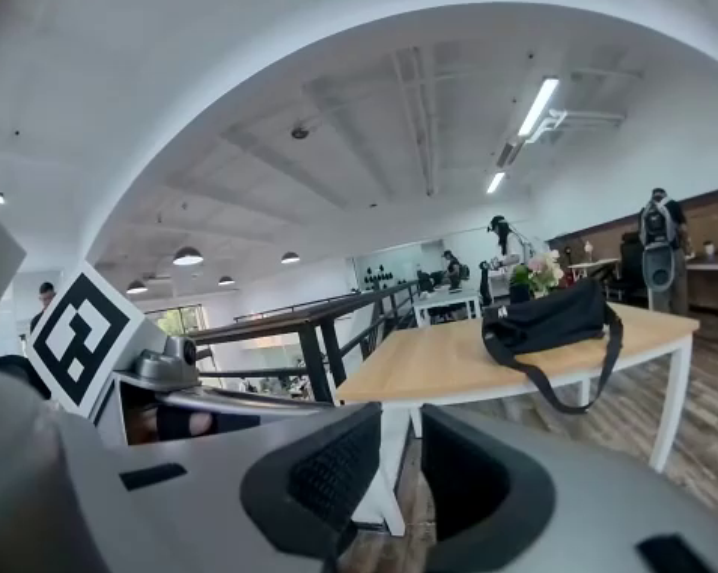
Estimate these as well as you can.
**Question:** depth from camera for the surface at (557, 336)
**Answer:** 0.51m

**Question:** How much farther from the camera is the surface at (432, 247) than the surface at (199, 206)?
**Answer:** 1.28m

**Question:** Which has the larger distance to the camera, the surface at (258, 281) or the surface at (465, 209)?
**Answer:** The surface at (258, 281)

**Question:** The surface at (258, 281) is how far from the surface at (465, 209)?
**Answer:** 5.96m

